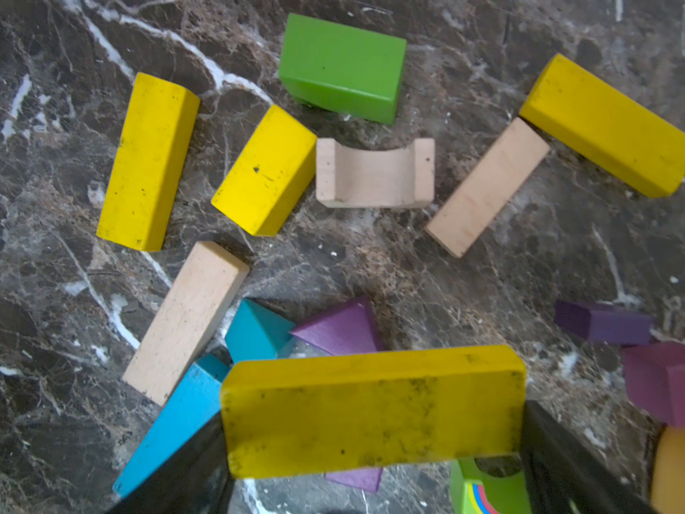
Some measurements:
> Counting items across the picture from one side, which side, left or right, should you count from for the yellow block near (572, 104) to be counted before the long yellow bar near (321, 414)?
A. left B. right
B
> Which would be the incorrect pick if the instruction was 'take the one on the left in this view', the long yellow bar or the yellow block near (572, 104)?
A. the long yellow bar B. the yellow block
B
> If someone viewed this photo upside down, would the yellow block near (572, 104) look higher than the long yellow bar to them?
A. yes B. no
B
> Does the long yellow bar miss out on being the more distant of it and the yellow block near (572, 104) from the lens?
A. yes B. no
A
